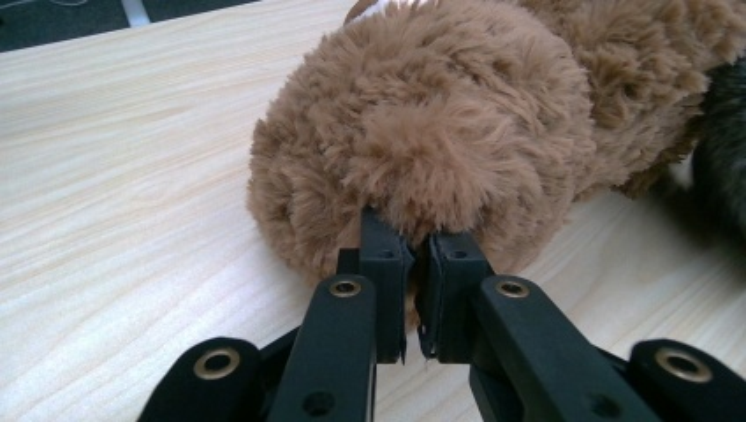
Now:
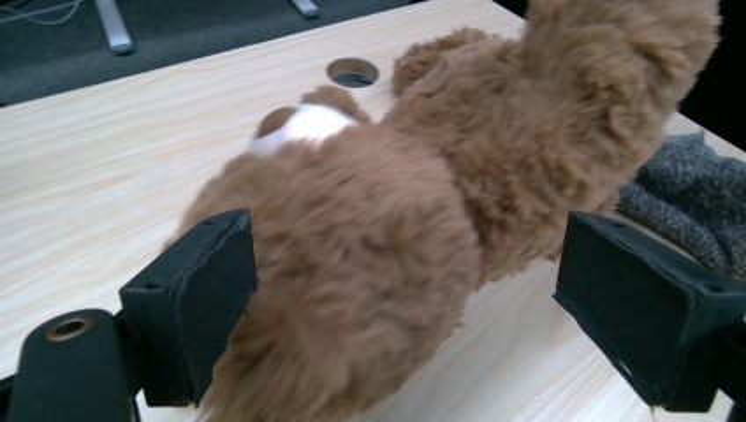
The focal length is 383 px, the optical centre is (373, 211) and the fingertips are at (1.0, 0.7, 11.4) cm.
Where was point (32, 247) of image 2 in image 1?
[91, 171]
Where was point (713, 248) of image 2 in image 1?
out of view
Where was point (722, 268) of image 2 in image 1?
out of view
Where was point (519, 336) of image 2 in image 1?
[607, 272]
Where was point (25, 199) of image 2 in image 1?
[78, 127]
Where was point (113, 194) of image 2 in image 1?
[172, 124]
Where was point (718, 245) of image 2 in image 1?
out of view
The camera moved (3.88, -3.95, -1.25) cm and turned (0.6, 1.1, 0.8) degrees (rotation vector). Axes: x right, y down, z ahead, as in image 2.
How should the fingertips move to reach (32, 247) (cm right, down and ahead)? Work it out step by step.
In image 1: (91, 171)
Lens distortion: small
With the camera's turn undone = (91, 171) rotated by (-0.6, -1.1, -0.8) degrees = (79, 179)
Disparity in y = 179 - 247 = -68 px
Pixels from centre = 179 - 211 = -32 px
Depth = (focal length * move down - pixels from centre * move ahead) / disparity = (383 * (-3.95) - (-32) * (-1.25)) / (-68) = (-1512.85 - 40) / (-68) = -1552.85 / (-68) = 22.8 cm
Right of the camera ≈ -20.5 cm
Down from the camera ≈ 2.1 cm
From the fingertips = (right, down, depth) - fingertips = (-20.5, 2.1, 22.8) - (1.0, 0.7, 11.4) = (-21.5, 1.4, 11.4) cm
Between the fingers? no
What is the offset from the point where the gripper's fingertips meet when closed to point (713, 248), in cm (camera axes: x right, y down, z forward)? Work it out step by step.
In image 1: out of view, so can't triangulate
Depth ≈ 25.6 cm
Right of the camera ≈ 23.0 cm
Down from the camera ≈ 2.5 cm
From the fingertips = (right, down, depth) - fingertips = (23.0, 2.5, 25.6) - (1.0, 0.7, 11.4) = (22.0, 1.8, 14.2) cm
Between the fingers? no
